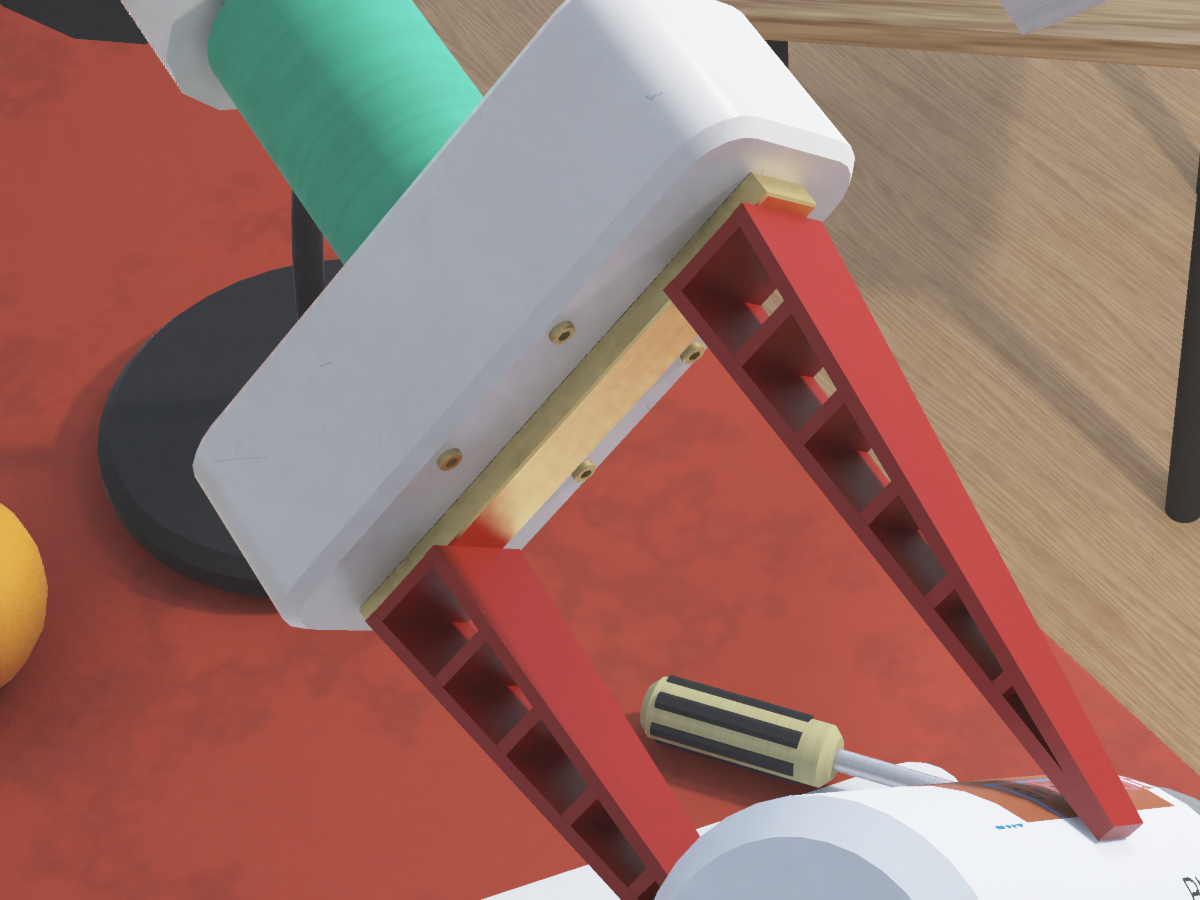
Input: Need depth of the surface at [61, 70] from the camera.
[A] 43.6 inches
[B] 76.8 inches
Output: A
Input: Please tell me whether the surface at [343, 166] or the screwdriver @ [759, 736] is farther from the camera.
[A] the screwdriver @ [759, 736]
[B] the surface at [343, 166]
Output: A
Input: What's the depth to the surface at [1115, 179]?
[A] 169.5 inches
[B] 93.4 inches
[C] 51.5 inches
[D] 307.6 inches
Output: B
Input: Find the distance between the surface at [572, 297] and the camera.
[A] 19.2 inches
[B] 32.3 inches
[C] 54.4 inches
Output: A
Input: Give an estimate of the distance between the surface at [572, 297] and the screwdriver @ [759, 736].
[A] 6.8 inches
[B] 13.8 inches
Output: B
